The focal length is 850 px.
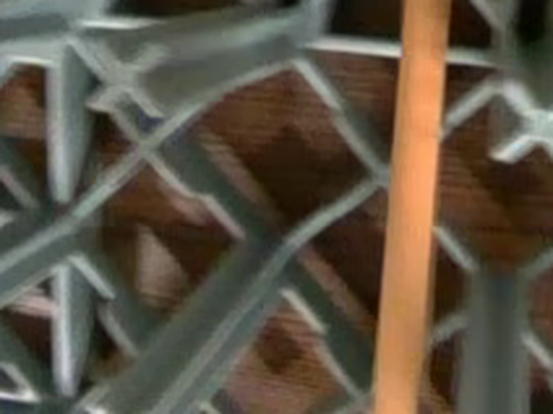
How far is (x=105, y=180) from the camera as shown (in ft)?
0.660

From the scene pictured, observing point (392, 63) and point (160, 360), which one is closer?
point (160, 360)

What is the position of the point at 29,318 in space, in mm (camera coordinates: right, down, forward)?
(-64, 29, 229)

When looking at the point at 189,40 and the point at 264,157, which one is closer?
the point at 189,40

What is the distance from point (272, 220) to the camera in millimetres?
204

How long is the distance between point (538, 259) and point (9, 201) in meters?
0.127

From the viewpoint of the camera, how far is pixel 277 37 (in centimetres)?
16.7

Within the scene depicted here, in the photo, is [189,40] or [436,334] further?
[436,334]

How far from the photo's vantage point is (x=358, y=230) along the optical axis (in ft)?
0.649

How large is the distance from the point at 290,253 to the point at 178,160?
3.3 cm

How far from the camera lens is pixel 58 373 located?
0.727 feet

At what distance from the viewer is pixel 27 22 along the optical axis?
178 millimetres

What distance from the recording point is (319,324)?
0.644 feet

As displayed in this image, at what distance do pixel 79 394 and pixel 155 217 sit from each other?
52mm

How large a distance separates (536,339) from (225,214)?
7.5 cm

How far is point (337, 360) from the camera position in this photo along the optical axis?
0.192m

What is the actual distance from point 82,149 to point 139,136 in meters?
0.024

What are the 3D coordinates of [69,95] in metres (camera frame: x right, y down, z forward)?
(-0.047, -0.026, 0.200)

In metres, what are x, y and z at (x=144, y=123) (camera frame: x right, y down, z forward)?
(-0.029, -0.018, 0.190)

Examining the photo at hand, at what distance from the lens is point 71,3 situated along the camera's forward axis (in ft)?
0.625

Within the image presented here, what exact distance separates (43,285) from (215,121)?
0.217 feet
